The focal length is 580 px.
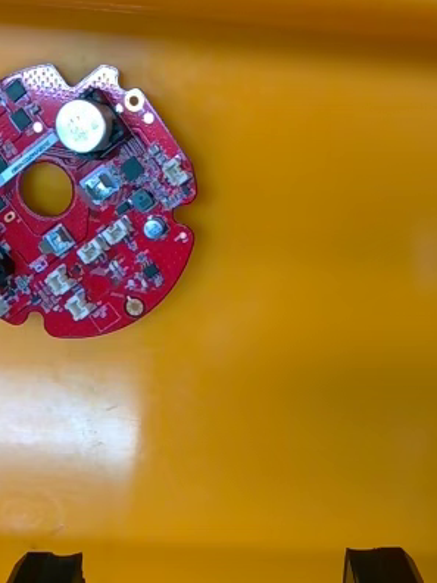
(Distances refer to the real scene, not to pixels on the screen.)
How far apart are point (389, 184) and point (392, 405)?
94 mm

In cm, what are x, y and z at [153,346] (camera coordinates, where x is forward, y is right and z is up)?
(23.0, -2.6, -2.2)

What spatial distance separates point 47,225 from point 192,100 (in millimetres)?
65

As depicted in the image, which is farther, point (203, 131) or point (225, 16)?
point (203, 131)

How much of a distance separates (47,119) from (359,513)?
0.213 m

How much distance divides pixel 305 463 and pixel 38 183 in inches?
6.29

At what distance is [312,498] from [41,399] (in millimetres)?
128

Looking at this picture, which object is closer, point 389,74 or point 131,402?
point 389,74

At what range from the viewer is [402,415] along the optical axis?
243 mm

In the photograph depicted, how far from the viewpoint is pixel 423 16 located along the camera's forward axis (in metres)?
0.134

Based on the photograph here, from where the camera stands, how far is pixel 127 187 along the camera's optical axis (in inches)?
7.64

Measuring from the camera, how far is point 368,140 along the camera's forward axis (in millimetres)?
199

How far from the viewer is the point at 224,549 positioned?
0.273 m

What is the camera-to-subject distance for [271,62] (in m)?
0.190

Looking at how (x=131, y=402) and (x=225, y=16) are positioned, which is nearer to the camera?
(x=225, y=16)

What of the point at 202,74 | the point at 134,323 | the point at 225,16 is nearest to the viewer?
the point at 225,16

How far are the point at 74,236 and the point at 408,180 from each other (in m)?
0.119

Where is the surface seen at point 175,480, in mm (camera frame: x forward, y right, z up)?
(257, -19, -84)

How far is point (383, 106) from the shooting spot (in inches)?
7.66

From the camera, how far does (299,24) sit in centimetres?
17.5

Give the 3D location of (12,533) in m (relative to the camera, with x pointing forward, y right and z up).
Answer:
(0.269, -0.097, -0.114)

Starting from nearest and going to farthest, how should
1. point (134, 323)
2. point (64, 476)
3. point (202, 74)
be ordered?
1. point (202, 74)
2. point (134, 323)
3. point (64, 476)

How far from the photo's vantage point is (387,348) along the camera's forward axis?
0.230m
